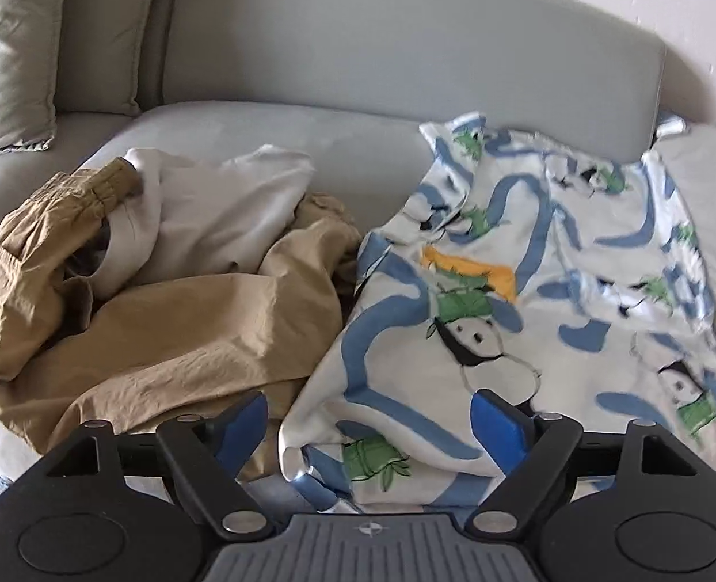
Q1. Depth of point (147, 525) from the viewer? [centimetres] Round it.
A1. 5 centimetres

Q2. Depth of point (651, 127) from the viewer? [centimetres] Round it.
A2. 54 centimetres

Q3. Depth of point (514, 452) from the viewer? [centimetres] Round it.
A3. 10 centimetres

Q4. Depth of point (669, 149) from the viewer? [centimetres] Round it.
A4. 53 centimetres

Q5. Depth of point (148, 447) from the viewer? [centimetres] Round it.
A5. 8 centimetres

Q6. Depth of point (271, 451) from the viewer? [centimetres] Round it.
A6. 21 centimetres

